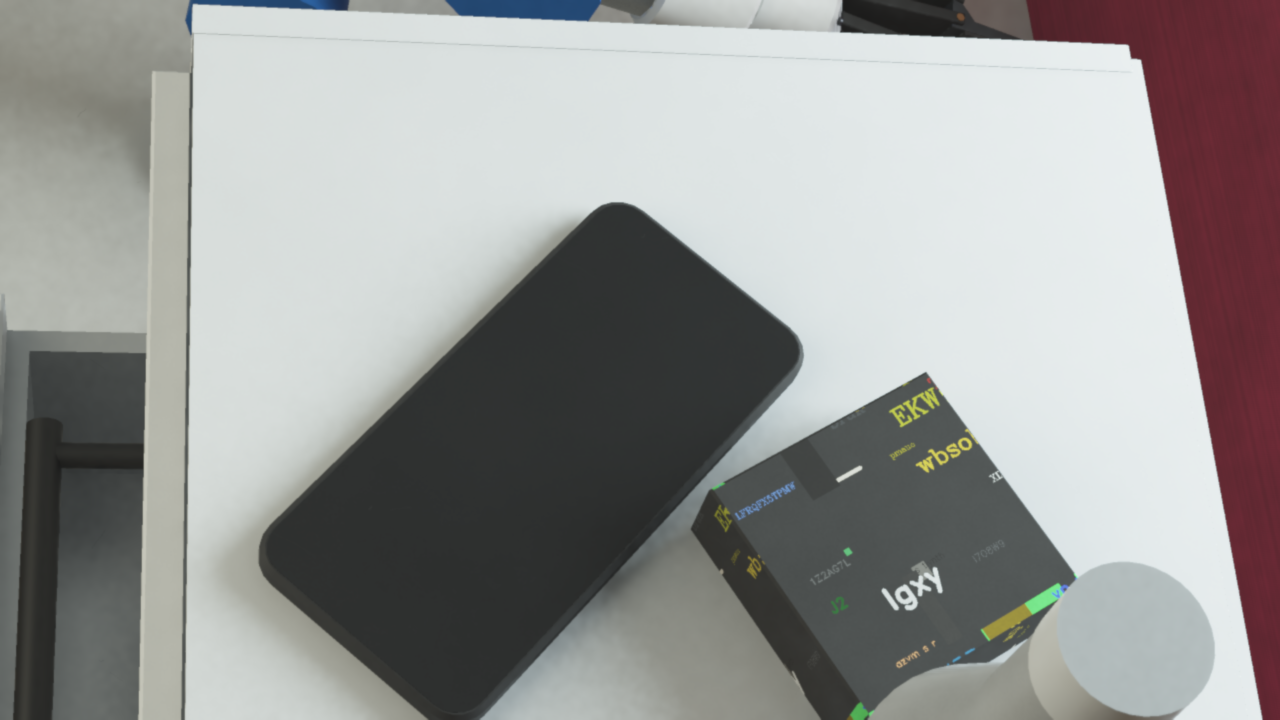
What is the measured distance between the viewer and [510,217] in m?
0.758

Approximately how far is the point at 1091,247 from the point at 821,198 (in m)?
0.084

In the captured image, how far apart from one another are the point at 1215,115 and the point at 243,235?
828 mm

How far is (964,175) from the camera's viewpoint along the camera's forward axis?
79.3 centimetres

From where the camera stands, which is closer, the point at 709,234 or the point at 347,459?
the point at 347,459

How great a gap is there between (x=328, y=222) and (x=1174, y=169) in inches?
33.50

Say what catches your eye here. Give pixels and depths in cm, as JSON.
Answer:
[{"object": "phone", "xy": [530, 463], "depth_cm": 71.3}]

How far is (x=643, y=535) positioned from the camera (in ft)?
2.331

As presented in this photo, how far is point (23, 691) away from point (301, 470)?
0.110 m

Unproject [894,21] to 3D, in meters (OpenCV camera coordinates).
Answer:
(0.138, -0.184, 1.407)

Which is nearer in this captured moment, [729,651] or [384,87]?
[729,651]

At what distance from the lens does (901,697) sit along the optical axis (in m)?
0.550

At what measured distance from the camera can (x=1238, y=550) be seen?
1.410m

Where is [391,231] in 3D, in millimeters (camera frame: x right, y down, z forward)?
(-72, -37, 749)

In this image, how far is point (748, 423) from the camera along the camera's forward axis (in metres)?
0.732

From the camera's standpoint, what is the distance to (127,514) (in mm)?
994

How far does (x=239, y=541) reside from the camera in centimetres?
69.7

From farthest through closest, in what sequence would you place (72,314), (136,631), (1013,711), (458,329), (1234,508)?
1. (72,314)
2. (1234,508)
3. (136,631)
4. (458,329)
5. (1013,711)
